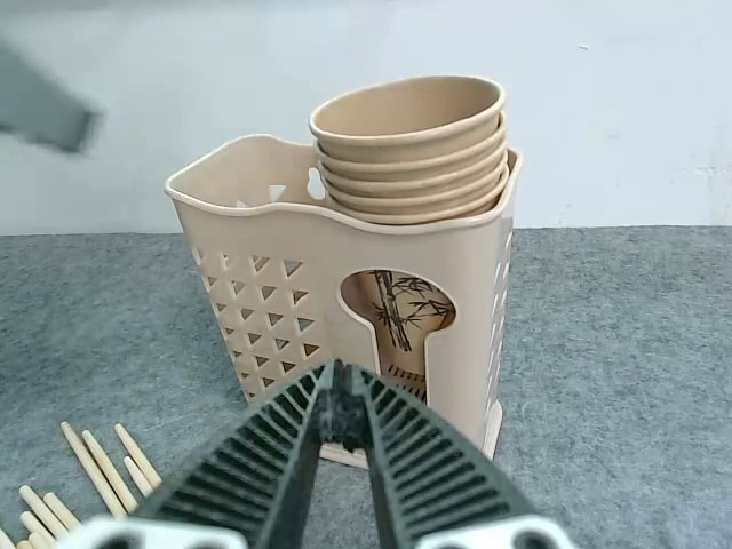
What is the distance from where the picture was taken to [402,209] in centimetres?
17.9

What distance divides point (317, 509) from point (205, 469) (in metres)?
0.193

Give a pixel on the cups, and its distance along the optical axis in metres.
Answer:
[411, 142], 0.165 metres

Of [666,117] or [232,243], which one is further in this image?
[666,117]

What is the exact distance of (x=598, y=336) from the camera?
35.1 centimetres

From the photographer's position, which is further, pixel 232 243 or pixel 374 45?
pixel 374 45

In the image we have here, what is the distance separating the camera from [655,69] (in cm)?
39.8

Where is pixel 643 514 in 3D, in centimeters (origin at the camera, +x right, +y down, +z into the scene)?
(12.5, 11.4, 24.6)

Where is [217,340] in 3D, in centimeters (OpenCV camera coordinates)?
(-11.9, 4.8, 38.0)

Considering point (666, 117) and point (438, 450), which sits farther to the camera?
point (666, 117)

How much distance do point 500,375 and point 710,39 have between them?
298mm

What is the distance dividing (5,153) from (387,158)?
50.3 centimetres

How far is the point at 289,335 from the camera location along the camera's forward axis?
0.791 feet

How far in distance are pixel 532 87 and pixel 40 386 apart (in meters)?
0.426

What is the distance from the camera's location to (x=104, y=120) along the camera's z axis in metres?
0.474

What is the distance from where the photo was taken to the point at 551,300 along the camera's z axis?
388mm

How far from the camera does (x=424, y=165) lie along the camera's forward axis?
0.554ft

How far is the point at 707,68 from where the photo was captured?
393 millimetres
